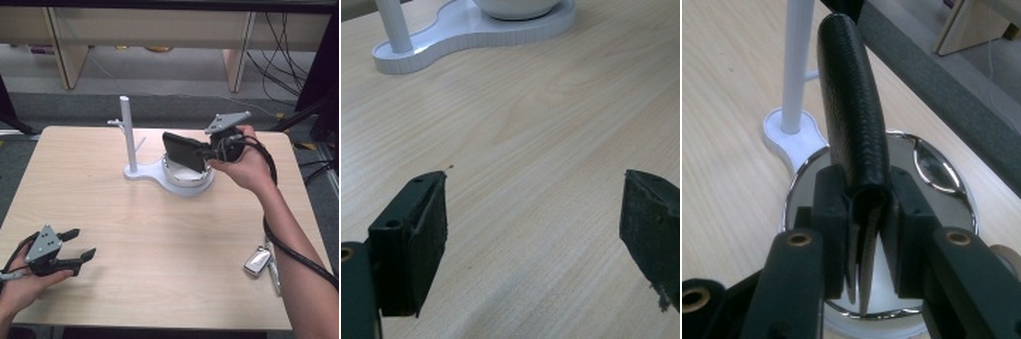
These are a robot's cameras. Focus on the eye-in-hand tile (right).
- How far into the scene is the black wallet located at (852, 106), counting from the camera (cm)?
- Approximately 9.1 cm
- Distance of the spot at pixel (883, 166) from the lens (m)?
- Approximately 0.086 m
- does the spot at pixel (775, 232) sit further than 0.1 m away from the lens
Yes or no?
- Yes
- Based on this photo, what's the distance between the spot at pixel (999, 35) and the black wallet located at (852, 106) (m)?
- Approximately 2.167 m
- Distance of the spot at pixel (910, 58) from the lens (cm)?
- Approximately 162.9 cm
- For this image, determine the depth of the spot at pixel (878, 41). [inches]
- Approximately 65.5 in
